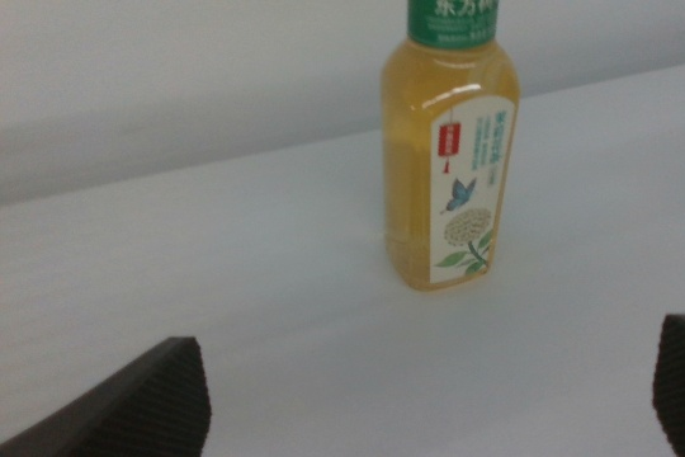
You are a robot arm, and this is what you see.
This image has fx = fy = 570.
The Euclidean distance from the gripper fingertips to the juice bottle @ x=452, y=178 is 17.6 cm.
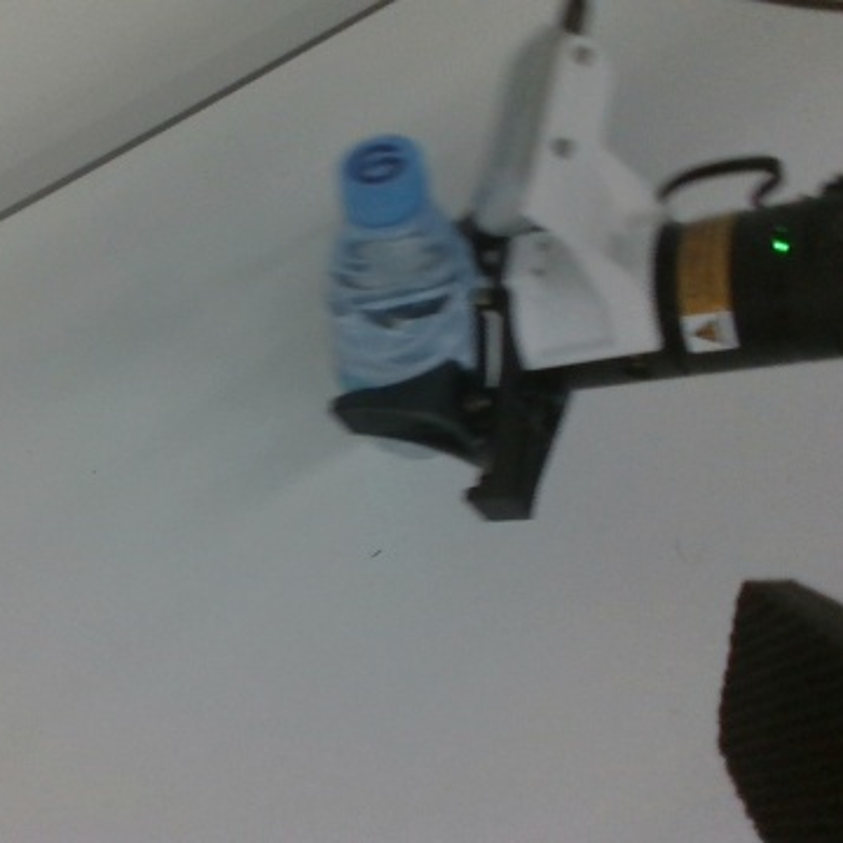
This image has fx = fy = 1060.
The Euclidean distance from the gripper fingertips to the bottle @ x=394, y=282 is 27.7 cm.
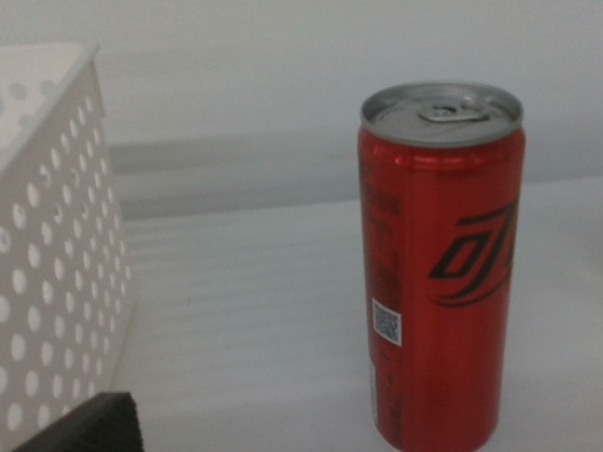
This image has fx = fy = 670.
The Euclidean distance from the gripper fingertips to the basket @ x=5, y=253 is 15.1 cm.
